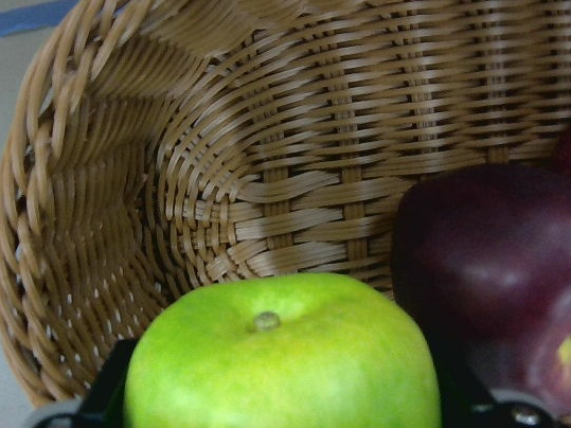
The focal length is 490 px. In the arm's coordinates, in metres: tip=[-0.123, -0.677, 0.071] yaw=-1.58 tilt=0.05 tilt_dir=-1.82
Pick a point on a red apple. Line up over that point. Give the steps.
Red apple: at (484, 253)
Where the gripper would land: (258, 287)
Gap right in the image ≈ 0.064 m
Gap up in the image ≈ 0.032 m
Image right, in the arm's axes = (cos(yaw), sin(yaw)) = (cos(-1.58), sin(-1.58)) = (-0.009, -1.000)
Image up, in the arm's axes = (-sin(yaw), cos(yaw)) = (1.000, -0.009)
Move = gap right * image right + gap up * image up = 0.064 * (-0.009, -1.000) + 0.032 * (1.000, -0.009) = (0.031, -0.064) m
Goal = tip + move = (-0.123, -0.677) + (0.031, -0.064) = (-0.092, -0.741) m
Length of the move = sqrt(0.031^2 + (-0.064)^2) = 0.071 m
Lined up before moving (within 0.02 m)? 0.071 >= 0.02, so no
